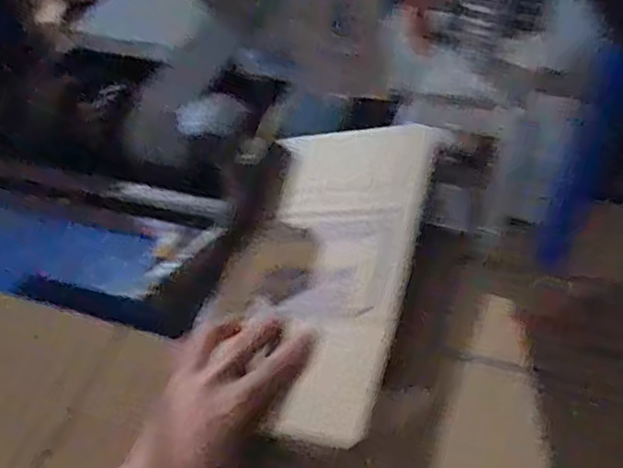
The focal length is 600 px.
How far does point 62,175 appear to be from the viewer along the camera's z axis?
0.689 metres

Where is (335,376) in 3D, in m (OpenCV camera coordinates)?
(0.016, 0.093, 0.384)

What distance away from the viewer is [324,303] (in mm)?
432

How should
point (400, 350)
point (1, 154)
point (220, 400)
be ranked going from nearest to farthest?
point (220, 400)
point (400, 350)
point (1, 154)

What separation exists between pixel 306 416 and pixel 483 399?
12.2cm

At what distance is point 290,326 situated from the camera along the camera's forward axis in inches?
16.50

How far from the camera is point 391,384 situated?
1.317ft

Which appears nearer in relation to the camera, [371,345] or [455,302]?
[371,345]

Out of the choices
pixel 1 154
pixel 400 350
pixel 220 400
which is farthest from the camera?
pixel 1 154

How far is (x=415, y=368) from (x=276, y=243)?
0.152 m

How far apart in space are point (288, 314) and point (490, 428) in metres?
0.159

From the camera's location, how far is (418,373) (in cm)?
40.6

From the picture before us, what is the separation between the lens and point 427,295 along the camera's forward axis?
43.2 centimetres

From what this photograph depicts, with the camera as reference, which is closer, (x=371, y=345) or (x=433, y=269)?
(x=371, y=345)

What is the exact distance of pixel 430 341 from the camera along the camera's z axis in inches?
16.50

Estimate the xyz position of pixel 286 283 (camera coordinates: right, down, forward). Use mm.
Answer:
(-19, 38, 455)

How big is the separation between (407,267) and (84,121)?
460mm

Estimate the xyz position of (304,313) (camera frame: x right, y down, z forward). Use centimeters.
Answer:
(-0.5, 5.8, 43.0)

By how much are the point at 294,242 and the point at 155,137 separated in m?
0.359

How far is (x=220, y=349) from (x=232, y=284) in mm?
82

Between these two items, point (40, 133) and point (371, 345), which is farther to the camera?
point (40, 133)

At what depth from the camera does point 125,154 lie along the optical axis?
2.442ft

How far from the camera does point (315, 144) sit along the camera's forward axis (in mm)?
530
